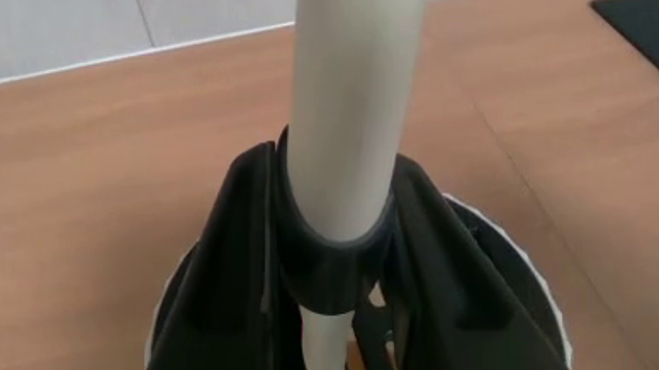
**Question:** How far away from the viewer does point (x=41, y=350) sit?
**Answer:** 37.3 cm

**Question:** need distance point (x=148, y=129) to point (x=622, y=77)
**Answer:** 48.5 cm

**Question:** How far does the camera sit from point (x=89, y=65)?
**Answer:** 59.7 cm

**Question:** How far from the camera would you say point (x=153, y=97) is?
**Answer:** 55.7 cm

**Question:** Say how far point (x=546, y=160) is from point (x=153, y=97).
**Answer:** 38.3 cm

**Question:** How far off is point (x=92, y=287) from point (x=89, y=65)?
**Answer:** 29.7 cm

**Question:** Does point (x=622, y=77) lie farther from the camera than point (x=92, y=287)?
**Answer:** yes

